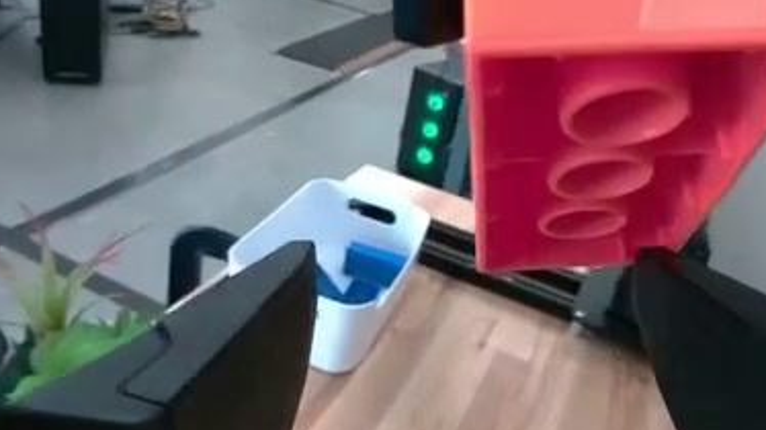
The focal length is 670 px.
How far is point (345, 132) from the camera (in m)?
3.304
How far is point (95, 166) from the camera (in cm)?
258.2
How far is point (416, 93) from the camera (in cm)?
273.6
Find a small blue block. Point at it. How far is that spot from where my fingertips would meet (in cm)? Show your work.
Where the fingertips would meet: at (491, 277), depth ≈ 11.0 cm
Small blue block: at (373, 265), depth ≈ 68.5 cm
Forward = object depth − fingertip depth = 68.5 − 11.0 = 57.5 cm
Right of the fingertips ≈ -6.8 cm
Down from the fingertips ≈ 8.8 cm
Total distance = √(forward² + right² + down²) = √(57.5² + (-6.8)² + 8.8²) = 58.6 cm
